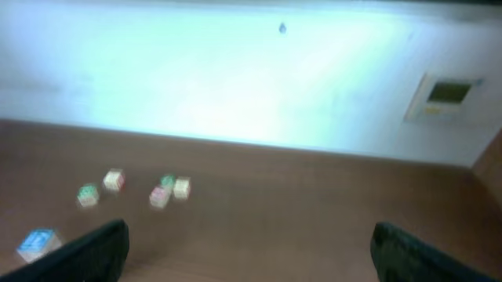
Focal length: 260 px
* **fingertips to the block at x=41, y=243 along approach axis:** 17.0 centimetres
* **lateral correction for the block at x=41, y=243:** Left
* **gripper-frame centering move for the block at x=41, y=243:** Left: 27.3 centimetres / down: 18.8 centimetres
